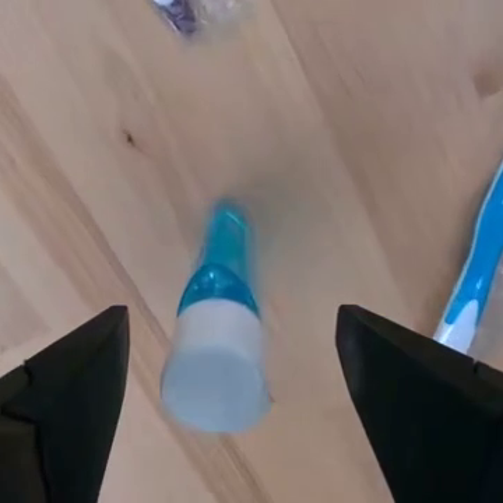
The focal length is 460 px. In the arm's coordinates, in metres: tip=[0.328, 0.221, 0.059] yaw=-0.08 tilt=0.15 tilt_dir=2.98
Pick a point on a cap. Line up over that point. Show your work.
Cap: pixel (217, 377)
Where the gripper would land: (240, 325)
Offset right in the image ≈ -0.003 m
Offset up in the image ≈ -0.001 m
Image right, in the arm's axes = (cos(yaw), sin(yaw)) = (cos(-0.08), sin(-0.08)) = (0.997, -0.080)
Image up, in the arm's axes = (-sin(yaw), cos(yaw)) = (0.080, 0.997)
Move = offset right × image right + offset up × image up = -0.003 × (0.997, -0.080) + (-0.001) × (0.080, 0.997) = (-0.003, -0.001) m
New position = tip + move = (0.328, 0.221) + (-0.003, -0.001) = (0.325, 0.220) m
Distance to move = √((-0.003)² + (-0.001)²) = 0.003 m
Lined up before the move (within 0.02 m)? 0.003 < 0.02, so yes
